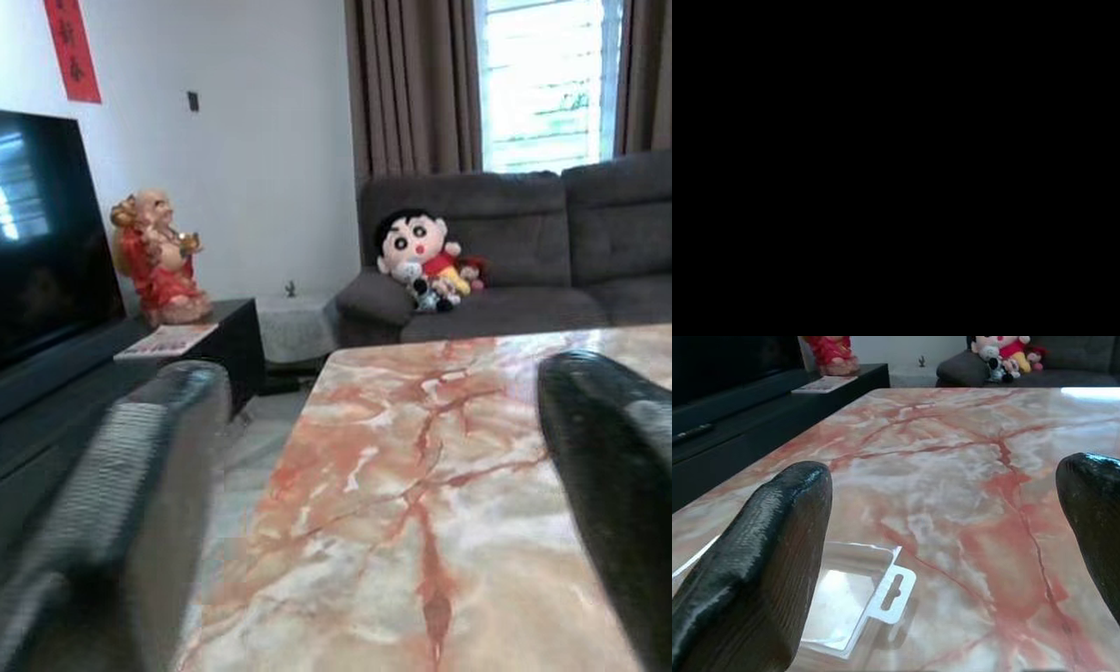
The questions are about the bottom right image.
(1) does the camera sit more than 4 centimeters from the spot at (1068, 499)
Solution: yes
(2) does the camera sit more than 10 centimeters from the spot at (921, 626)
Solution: yes
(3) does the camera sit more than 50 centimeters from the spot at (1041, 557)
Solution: no
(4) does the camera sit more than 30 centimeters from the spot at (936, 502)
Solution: yes
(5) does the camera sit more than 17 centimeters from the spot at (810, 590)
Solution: no
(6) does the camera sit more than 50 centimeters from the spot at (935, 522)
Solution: no
